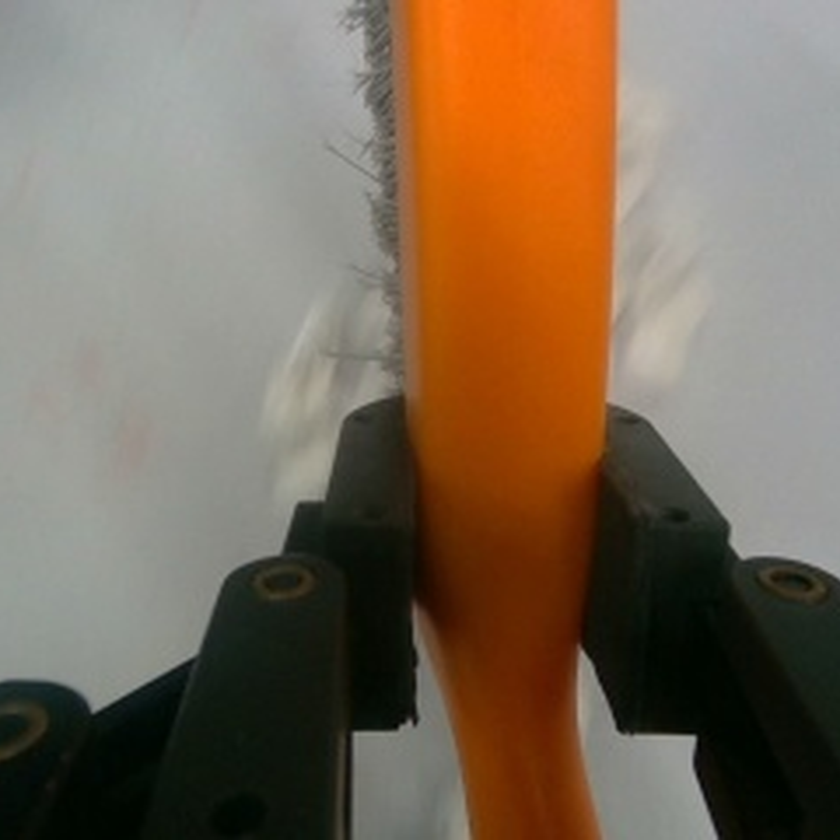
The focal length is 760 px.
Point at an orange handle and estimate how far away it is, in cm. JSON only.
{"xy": [502, 61], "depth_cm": 7.5}
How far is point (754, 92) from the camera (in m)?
0.220
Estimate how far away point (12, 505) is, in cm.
25.0
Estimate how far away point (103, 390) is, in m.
0.249
